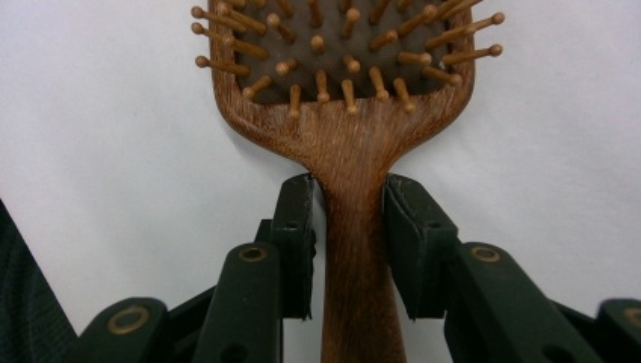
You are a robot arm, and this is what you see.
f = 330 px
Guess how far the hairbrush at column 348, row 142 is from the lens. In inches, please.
3.4 in
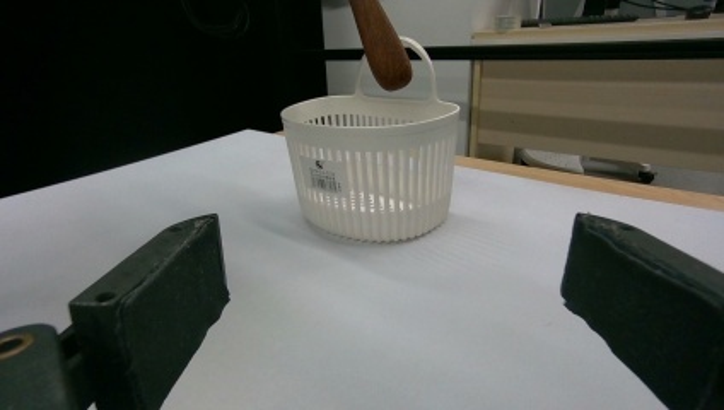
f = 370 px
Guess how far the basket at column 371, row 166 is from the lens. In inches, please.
10.9 in
